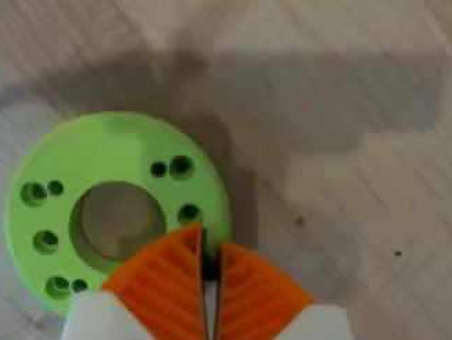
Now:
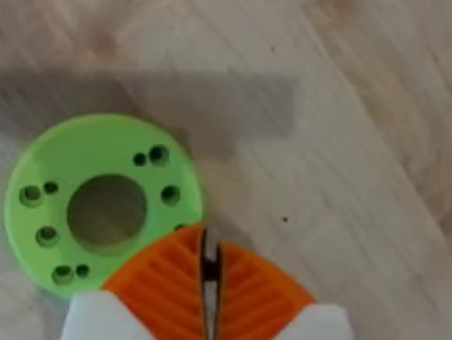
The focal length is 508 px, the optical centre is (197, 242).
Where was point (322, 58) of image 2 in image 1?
[450, 63]
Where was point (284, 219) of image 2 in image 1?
[397, 253]
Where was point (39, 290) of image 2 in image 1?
hidden
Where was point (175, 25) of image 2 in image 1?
[270, 37]
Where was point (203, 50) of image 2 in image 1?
[302, 63]
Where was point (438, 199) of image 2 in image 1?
out of view
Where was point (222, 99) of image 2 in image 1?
[325, 117]
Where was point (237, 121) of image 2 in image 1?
[342, 142]
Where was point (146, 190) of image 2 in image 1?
moved
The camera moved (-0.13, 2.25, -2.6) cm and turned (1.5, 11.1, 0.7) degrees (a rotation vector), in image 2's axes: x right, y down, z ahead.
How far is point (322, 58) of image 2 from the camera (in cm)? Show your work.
Same point in image 1: (450, 63)
Lens distortion: small
Without the rotation = (450, 63) rotated by (-1.5, -11.1, -0.7) degrees = (333, 88)
Shift in y = 88 - 58 = 30 px
Pixels from centre = 88 - 242 = -154 px
Depth = (focal length * move down - pixels from centre * move ahead) / shift = (508 * 2.25 - (-154) * (-2.6)) / 30 = (1143 - 400.4) / 30 = 742.6 / 30 = 24.8 cm
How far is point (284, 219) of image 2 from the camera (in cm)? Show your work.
Same point in image 1: (397, 253)
Lens distortion: small
Without the rotation = (397, 253) rotated by (-1.5, -11.1, -0.7) degrees = (290, 264)
Shift in y = 264 - 219 = 45 px
Pixels from centre = 264 - 242 = 22 px
Depth = (focal length * move down - pixels from centre * move ahead) / shift = (508 * 2.25 - 22 * (-2.6)) / 45 = (1143 - (-57.2)) / 45 = 1200.2 / 45 = 26.7 cm
